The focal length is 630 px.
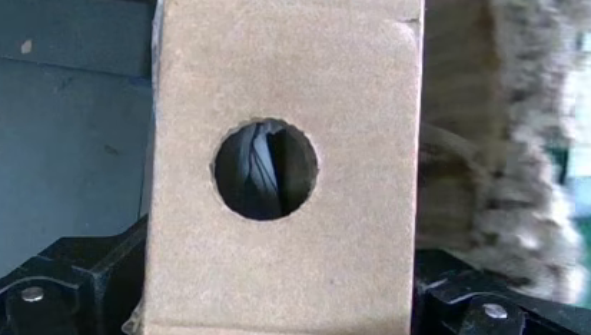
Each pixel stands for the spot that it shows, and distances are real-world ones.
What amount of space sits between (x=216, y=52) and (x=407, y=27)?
1.39 inches

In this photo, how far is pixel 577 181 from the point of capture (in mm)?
1124

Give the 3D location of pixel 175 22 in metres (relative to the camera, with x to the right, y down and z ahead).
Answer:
(-0.022, -0.027, 0.113)

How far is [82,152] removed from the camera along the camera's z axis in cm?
32.8

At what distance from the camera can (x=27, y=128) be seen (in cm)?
32.1

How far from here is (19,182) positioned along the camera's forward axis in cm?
31.9

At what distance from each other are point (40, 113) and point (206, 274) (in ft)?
0.810

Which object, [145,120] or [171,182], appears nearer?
[171,182]

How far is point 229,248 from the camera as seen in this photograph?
113 millimetres

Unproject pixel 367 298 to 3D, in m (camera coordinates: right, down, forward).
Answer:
(0.013, 0.024, 0.117)

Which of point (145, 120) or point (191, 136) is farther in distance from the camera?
point (145, 120)

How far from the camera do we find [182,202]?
0.368 feet

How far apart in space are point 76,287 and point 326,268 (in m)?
0.046

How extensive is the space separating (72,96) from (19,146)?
0.129 feet

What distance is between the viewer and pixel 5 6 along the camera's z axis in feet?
0.983

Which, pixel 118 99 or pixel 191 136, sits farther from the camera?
pixel 118 99

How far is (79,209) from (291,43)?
24.6 cm

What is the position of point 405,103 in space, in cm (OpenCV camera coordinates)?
(2.0, -1.2, 11.9)

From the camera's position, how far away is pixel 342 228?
11.7 centimetres

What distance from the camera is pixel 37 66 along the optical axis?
32.1cm

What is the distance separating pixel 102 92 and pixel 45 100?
3.1cm
